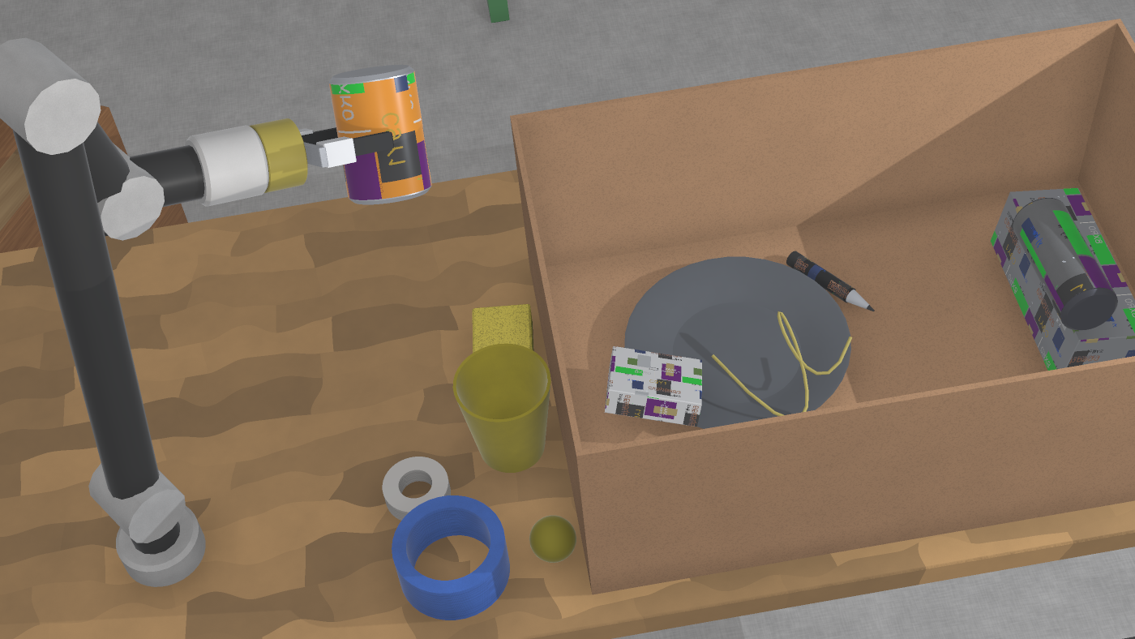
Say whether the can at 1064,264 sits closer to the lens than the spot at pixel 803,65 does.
Yes.
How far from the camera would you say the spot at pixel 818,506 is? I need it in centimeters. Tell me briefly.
About 139 cm from the camera.
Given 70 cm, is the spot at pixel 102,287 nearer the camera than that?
No.
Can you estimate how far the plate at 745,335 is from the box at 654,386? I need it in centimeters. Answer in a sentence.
I get 15 cm.
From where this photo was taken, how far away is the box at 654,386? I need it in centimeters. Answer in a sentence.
The box at 654,386 sits about 151 cm away.
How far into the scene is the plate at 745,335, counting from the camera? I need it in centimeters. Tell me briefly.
Depth: 162 cm.
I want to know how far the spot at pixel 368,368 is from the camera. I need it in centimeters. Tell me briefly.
Estimated at 163 cm.
